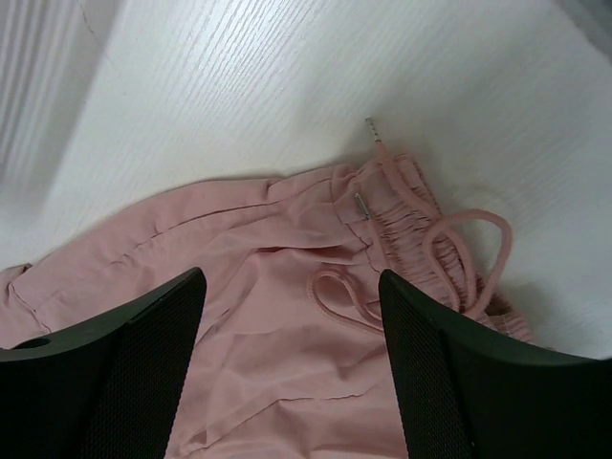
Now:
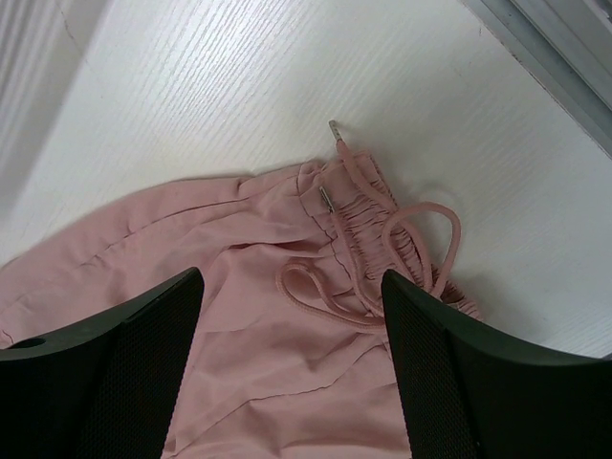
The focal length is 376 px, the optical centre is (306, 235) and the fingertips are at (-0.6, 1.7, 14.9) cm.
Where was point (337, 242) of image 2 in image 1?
[372, 249]
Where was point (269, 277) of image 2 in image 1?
[299, 283]
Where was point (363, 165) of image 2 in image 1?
[404, 170]
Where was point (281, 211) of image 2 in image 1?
[313, 218]
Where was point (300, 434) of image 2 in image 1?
[330, 438]
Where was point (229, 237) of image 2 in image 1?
[258, 242]
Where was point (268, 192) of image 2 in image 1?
[299, 196]
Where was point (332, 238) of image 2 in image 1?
[367, 244]
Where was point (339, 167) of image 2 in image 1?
[377, 172]
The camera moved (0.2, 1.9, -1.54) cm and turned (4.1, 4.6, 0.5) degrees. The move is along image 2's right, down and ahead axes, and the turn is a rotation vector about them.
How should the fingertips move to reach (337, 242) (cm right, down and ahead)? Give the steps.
Same point in image 1: (372, 249)
Lens distortion: small
With the camera's turn undone = (372, 249) rotated by (-4.1, -4.6, -0.5) degrees = (342, 275)
Disparity in y = 275 - 242 = 33 px
Pixels from centre = 275 - 235 = 40 px
Depth = (focal length * move down - pixels from centre * move ahead) / disparity = (376 * 1.9 - 40 * (-1.54)) / 33 = (714.4 - (-61.6)) / 33 = 776 / 33 = 23.5 cm
Right of the camera = (x - centre x) * depth / focal length = (337 - 306) * 23.5 / 376 = 1.9 cm
Down from the camera = (y - centre y) * depth / focal length = (242 - 235) * 23.5 / 376 = 0.4 cm
Offset = (right, down, depth) - fingertips = (1.9, 0.4, 23.5) - (-0.6, 1.7, 14.9) = (2.5, -1.3, 8.6) cm
Between the fingers? no
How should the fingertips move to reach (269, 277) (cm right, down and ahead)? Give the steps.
Same point in image 1: (299, 283)
Lens distortion: small
With the camera's turn undone = (299, 283) rotated by (-4.1, -4.6, -0.5) degrees = (269, 311)
Disparity in y = 311 - 277 = 34 px
Pixels from centre = 311 - 235 = 76 px
Depth = (focal length * move down - pixels from centre * move ahead) / disparity = (376 * 1.9 - 76 * (-1.54)) / 34 = (714.4 - (-117.04)) / 34 = 831.44 / 34 = 24.5 cm
Right of the camera = (x - centre x) * depth / focal length = (269 - 306) * 24.5 / 376 = -2.4 cm
Down from the camera = (y - centre y) * depth / focal length = (277 - 235) * 24.5 / 376 = 2.7 cm
Offset = (right, down, depth) - fingertips = (-2.4, 2.7, 24.5) - (-0.6, 1.7, 14.9) = (-1.8, 1.0, 9.6) cm
Between the fingers? no
